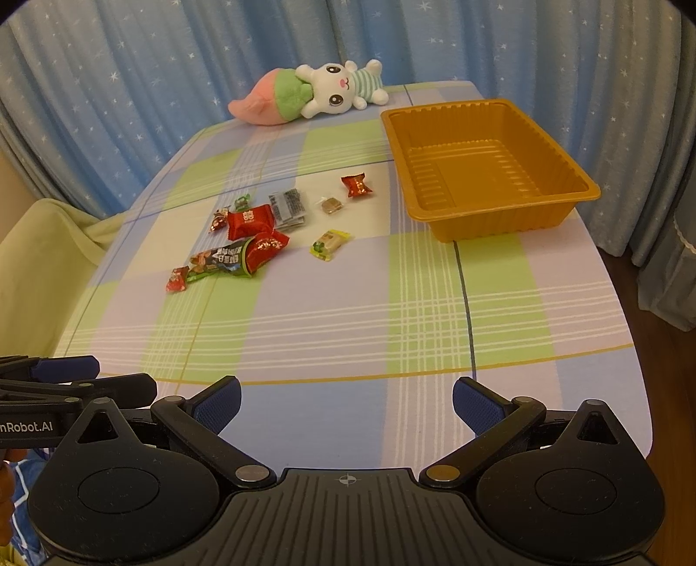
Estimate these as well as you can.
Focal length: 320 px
1. From the camera, how far is the spot at pixel (148, 390)? Round it. Don't use digits.
sixteen centimetres
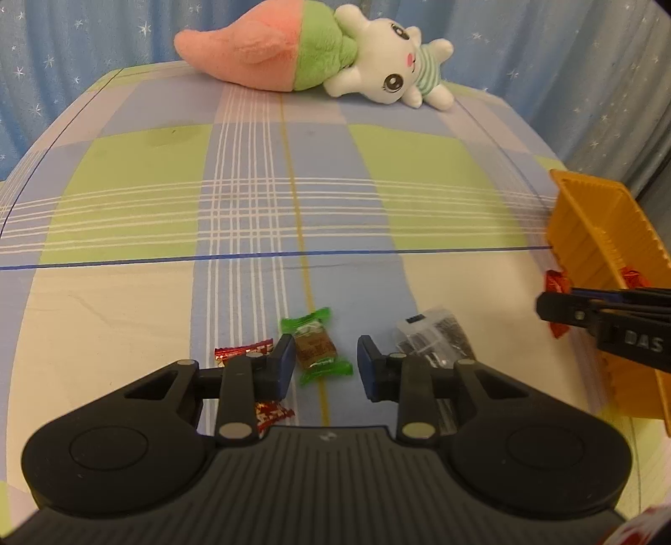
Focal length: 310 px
2. From the camera, how far is the spot at pixel (579, 135)? Round it. Don't use digits.
sixty-one centimetres
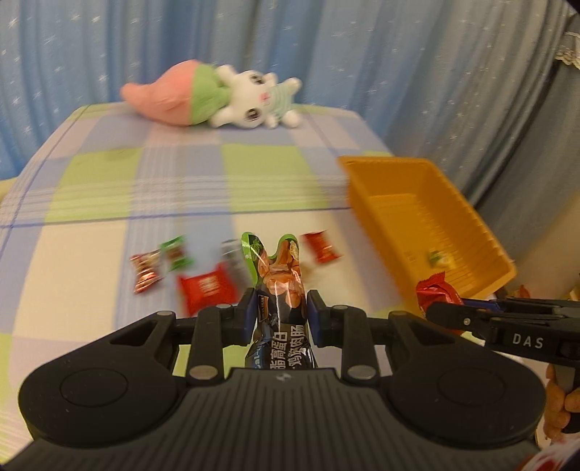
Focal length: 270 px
3. From the camera, how far is the spot at pixel (427, 21)? Round it. Don't use digits.
sixty centimetres
